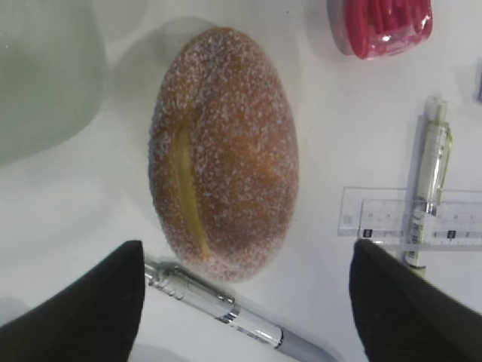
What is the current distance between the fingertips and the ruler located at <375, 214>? 11 centimetres
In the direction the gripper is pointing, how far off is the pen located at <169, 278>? 6 centimetres
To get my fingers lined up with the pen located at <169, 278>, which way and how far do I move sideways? Left by 4 centimetres
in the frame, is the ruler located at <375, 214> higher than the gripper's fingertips Yes
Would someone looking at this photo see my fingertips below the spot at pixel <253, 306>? No
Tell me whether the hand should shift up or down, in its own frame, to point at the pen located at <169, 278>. Down
